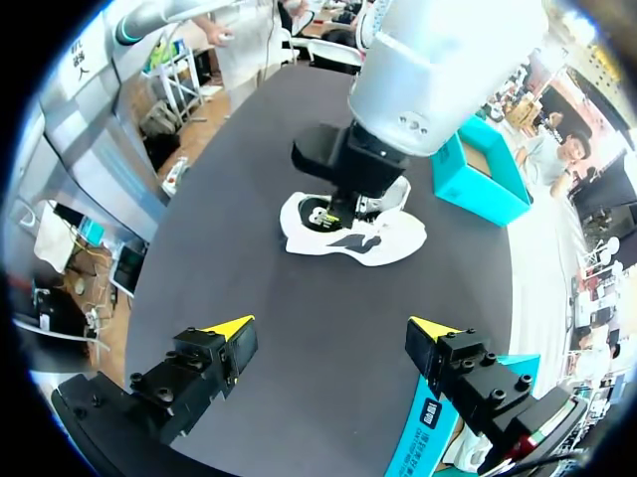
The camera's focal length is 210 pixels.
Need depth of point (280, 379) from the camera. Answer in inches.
12.3 in

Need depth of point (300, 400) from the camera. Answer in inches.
11.9 in

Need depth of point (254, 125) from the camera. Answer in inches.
19.9 in

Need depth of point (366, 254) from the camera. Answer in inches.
15.3 in

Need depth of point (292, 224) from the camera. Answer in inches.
12.7 in

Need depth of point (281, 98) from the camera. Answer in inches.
22.4 in

